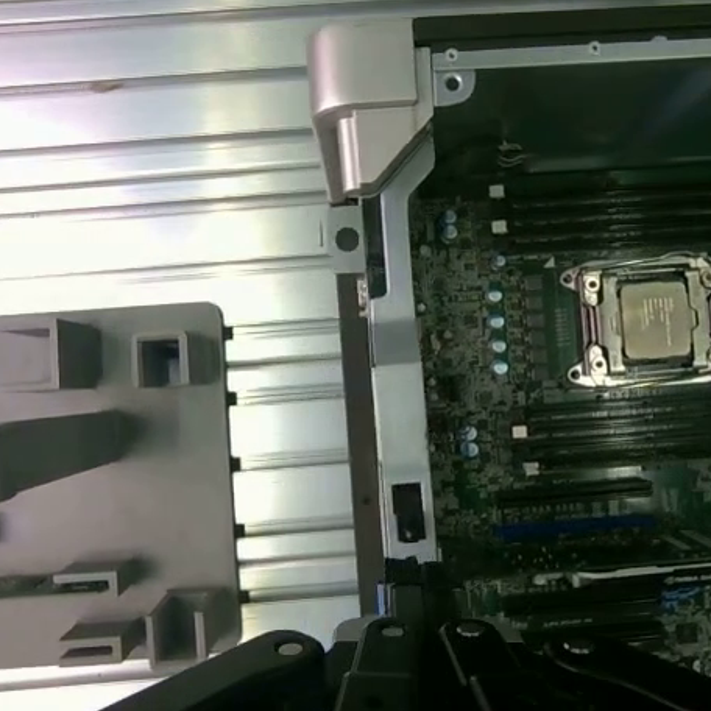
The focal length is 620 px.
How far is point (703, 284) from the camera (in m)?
0.359
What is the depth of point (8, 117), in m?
0.378
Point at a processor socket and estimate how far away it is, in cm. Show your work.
Location: (652, 312)
Edge pixels: (644, 260), (654, 384)
Apparent span = √((654 − 644)² + (384 − 260)²) = 124 px
Real span ≈ 7.2 cm
Distance = focal length × real span / apparent span = 620 × 7.2 / 124 = 36.0 cm
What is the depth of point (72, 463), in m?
0.305
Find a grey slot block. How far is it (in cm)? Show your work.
Location: (94, 643)
Edge pixels: (100, 623), (103, 663)
Apparent span = √((103 − 100)² + (663 − 623)²) = 40 px
Real span ≈ 2.2 cm
Distance = focal length × real span / apparent span = 620 × 2.2 / 40 = 34.1 cm
